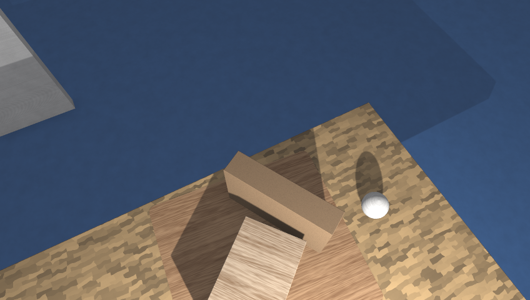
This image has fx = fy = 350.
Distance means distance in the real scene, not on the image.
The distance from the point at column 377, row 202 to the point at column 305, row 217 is 20 cm.
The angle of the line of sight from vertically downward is 28°.
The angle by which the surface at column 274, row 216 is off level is 90°.
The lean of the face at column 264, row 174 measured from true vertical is 90°.
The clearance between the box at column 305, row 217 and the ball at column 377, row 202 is 8 cm.
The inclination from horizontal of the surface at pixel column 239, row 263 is 0°.
